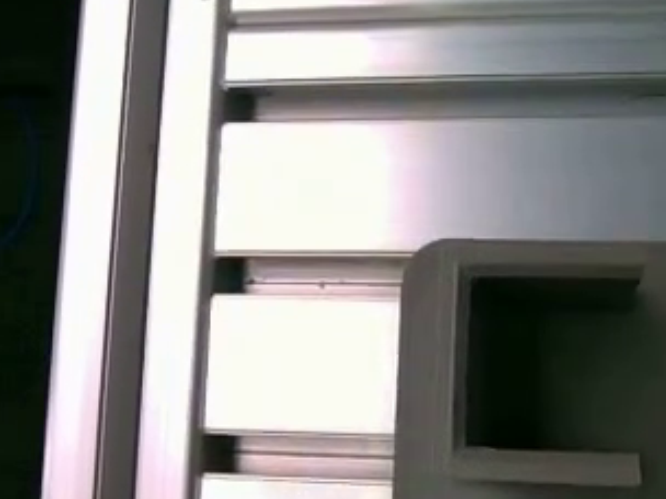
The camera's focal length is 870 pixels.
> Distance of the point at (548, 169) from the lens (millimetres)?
183 millimetres
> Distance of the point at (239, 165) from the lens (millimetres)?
204 millimetres
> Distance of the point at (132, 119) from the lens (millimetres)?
212 millimetres
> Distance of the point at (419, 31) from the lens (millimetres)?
199 millimetres
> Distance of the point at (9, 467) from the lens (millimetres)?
1092 millimetres
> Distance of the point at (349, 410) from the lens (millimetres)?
186 millimetres
